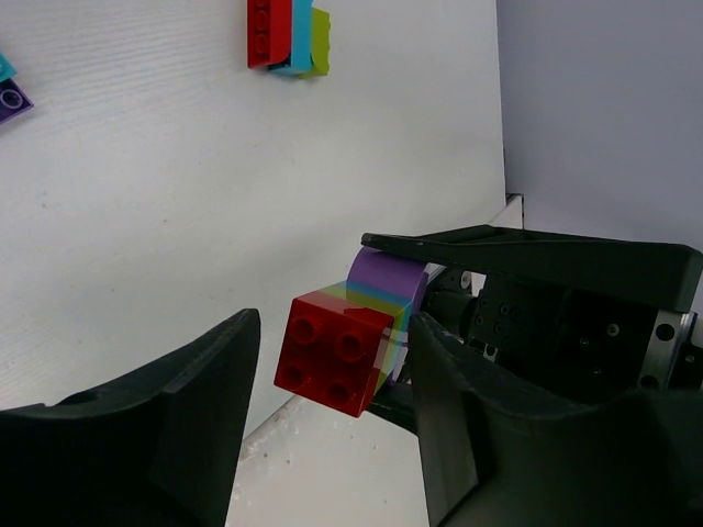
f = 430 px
Prompt: Which lies at a greater distance from the gripper's fingertips, the red lego at pixel (335, 340) or the purple brick at pixel (18, 107)?
Response: the purple brick

Prompt: From the camera's viewpoint, is the lime green lego at pixel (321, 17) to the left of the gripper?
Response: yes

Prompt: Toward the red lego at pixel (335, 340), does the lime green lego at pixel (321, 17) need to move up or down in the image?
Response: down

Prompt: The lime green lego at pixel (321, 17) is the goal; which way does the red lego at pixel (335, 340) move relative to the camera: farther or closer?
Response: farther

